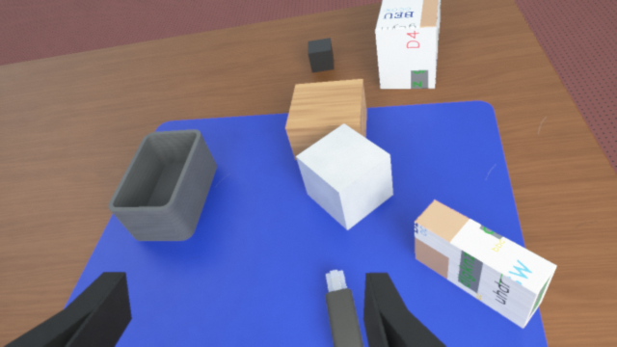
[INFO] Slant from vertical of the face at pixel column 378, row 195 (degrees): 0
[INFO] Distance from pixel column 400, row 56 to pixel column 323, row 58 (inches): 3.6
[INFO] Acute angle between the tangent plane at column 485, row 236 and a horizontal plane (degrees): 0
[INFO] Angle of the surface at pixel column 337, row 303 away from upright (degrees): 90
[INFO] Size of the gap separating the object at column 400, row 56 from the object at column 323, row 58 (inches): 2.1
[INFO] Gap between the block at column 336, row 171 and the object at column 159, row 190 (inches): 3.5
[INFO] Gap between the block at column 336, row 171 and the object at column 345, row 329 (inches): 1.5
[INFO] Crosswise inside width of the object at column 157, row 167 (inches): 1.9
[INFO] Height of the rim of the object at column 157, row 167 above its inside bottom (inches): 1.4
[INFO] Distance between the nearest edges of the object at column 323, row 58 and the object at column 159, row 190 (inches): 5.8
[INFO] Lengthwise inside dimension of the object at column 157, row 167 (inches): 3.1
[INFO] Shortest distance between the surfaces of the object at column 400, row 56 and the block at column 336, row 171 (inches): 4.0
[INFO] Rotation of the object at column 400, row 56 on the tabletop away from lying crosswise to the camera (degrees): 77
